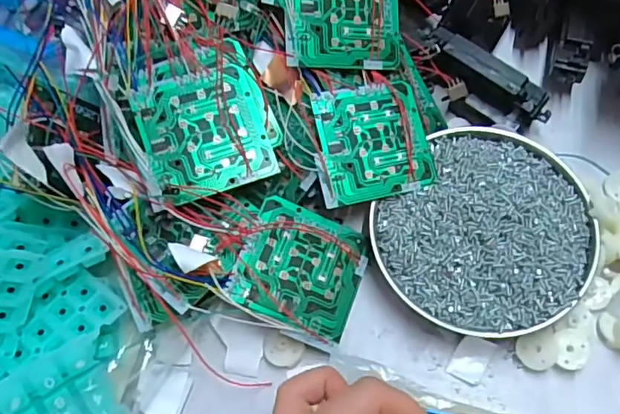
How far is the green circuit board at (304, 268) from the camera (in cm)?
32.0
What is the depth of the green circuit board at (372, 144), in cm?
34.0
